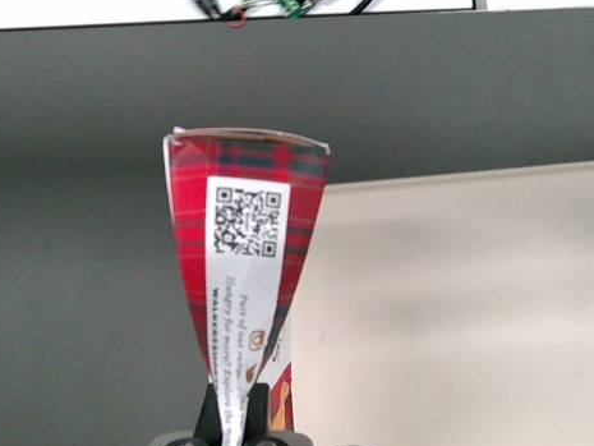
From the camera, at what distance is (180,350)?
0.413 m

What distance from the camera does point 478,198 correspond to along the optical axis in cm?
44.9

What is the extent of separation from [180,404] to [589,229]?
1.290 feet

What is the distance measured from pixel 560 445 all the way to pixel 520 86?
1.058 feet

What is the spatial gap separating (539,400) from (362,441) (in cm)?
16.3

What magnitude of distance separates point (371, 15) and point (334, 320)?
0.887 feet

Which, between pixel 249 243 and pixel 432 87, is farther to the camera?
pixel 432 87

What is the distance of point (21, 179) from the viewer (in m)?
0.405

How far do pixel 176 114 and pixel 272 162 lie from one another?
0.335m

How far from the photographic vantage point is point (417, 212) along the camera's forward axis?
17.39 inches

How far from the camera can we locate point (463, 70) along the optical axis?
0.457 metres

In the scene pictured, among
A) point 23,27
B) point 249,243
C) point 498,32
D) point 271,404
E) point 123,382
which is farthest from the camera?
point 498,32

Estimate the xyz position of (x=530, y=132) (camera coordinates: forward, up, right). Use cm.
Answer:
(46.0, 8.1, 21.0)

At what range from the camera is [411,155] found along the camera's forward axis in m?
0.447

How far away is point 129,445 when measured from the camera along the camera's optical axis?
0.403 m

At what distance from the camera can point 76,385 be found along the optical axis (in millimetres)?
400

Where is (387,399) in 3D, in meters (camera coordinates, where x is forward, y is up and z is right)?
(0.427, -0.153, 0.078)

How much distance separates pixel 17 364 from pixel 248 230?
0.380 metres

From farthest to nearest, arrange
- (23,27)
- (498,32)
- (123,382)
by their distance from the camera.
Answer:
(498,32)
(23,27)
(123,382)

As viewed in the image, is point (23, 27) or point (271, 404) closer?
point (271, 404)

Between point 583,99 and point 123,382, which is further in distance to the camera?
point 583,99

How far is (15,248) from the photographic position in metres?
0.401

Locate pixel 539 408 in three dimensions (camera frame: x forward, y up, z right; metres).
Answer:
(0.441, -0.165, 0.215)
